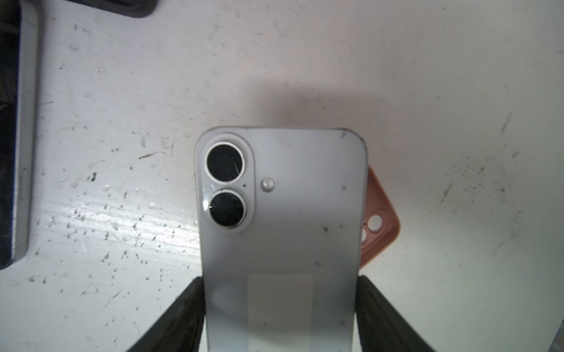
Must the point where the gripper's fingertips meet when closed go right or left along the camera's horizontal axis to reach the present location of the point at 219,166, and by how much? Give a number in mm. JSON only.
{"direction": "left", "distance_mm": 22}

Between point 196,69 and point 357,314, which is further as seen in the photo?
point 196,69

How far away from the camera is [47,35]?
109 millimetres

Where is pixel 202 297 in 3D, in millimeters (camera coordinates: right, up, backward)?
(-34, -51, -86)

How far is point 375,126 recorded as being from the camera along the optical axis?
158 mm

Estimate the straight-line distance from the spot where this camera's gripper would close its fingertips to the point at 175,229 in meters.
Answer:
0.09

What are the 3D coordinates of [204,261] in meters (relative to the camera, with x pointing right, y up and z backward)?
(-0.031, -0.033, -0.079)

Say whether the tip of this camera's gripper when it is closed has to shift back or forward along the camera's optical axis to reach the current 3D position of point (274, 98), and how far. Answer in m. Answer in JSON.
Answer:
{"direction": "forward", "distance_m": 0.044}

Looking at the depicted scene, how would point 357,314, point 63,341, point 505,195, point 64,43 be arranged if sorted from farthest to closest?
1. point 505,195
2. point 63,341
3. point 64,43
4. point 357,314

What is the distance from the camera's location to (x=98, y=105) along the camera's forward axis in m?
0.12

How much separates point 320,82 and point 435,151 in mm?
119

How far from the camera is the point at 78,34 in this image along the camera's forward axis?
11.2 cm

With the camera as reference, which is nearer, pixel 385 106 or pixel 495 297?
pixel 385 106

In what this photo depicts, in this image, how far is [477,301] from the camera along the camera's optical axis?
210 millimetres

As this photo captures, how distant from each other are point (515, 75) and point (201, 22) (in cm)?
26.8

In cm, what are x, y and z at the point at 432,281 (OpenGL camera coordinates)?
(14.8, -10.0, -19.3)

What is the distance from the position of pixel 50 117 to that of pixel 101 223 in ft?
0.21

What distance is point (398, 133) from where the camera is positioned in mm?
163

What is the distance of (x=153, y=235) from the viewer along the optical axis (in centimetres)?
13.5

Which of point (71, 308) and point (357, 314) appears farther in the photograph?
point (71, 308)

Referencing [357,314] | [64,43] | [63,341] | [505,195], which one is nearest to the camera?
[357,314]

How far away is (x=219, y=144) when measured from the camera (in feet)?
0.24

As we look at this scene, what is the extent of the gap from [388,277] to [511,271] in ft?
0.51

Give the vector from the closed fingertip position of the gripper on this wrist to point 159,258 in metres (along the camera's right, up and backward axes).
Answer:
(-0.084, -0.005, -0.044)

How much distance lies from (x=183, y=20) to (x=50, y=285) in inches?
7.04

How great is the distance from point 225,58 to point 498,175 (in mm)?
266

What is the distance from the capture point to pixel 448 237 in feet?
0.62
